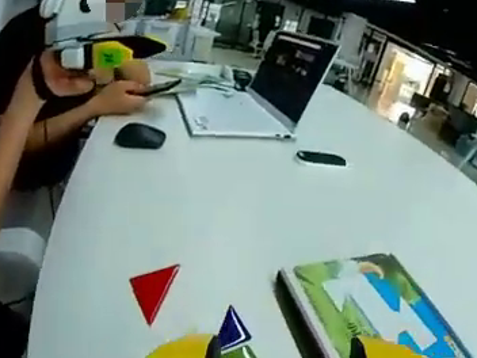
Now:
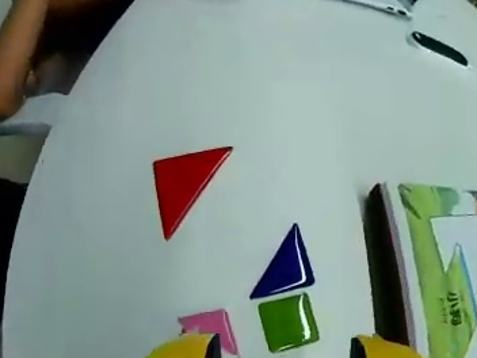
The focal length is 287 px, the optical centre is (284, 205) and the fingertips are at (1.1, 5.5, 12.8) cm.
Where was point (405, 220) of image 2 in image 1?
[302, 288]
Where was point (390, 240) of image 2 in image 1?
[295, 301]
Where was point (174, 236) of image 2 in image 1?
[153, 323]
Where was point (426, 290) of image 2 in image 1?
[328, 325]
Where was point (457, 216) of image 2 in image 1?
[343, 277]
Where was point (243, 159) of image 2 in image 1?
[189, 269]
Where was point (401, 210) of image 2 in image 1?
[298, 282]
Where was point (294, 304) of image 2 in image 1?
[240, 353]
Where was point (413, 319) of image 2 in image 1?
[324, 343]
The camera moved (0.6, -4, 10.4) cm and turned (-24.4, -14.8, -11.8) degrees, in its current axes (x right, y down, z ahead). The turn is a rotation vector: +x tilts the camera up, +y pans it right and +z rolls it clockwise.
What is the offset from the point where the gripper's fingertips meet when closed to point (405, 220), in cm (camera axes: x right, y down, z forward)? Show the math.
In image 1: (302, 288)
Lens distortion: small
Without the rotation = (302, 288) rotated by (24.4, 14.8, 11.8) degrees = (373, 174)
Shift in y = 174 − 220 = -46 px
Pixels from centre = 174 − 205 = -31 px
Depth = (focal length × move down − pixels from centre × move ahead) / shift = (287 × (-4) − (-31) × 10.4) / (-46) = (-1148 − (-322.4)) / (-46) = -825.6 / (-46) = 17.9 cm
Right of the camera ≈ 8.2 cm
Down from the camera ≈ 1.0 cm
Offset = (right, down, depth) − fingertips = (8.2, 1.0, 17.9) − (1.1, 5.5, 12.8) = (7.1, -4.5, 5.1) cm
Between the fingers? no
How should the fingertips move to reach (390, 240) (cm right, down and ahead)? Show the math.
In image 1: (295, 301)
Lens distortion: small
Without the rotation = (295, 301) rotated by (24.4, 14.8, 11.8) degrees = (362, 185)
Shift in y = 185 − 240 = -55 px
Pixels from centre = 185 − 205 = -20 px
Depth = (focal length × move down − pixels from centre × move ahead) / shift = (287 × (-4) − (-20) × 10.4) / (-55) = (-1148 − (-208)) / (-55) = -940 / (-55) = 17.1 cm
Right of the camera ≈ 6.7 cm
Down from the camera ≈ 2.2 cm
Offset = (right, down, depth) − fingertips = (6.7, 2.2, 17.1) − (1.1, 5.5, 12.8) = (5.6, -3.3, 4.3) cm
Between the fingers? no
